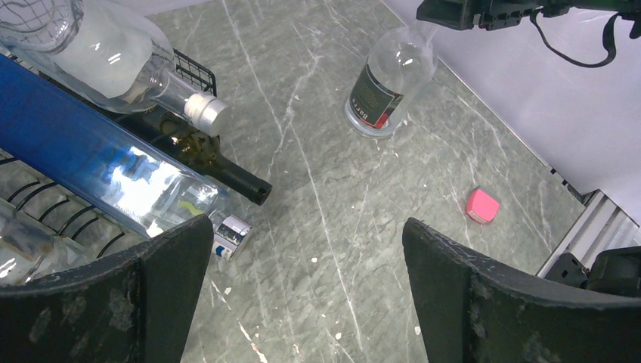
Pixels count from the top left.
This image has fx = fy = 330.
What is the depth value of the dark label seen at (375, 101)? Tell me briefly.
Its depth is about 46.7 centimeters.
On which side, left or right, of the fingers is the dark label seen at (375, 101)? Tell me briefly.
right
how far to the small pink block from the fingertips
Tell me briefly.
Looks like 44.3 centimeters.
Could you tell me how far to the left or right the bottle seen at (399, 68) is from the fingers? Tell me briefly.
Estimate: 10.7 centimeters to the right.
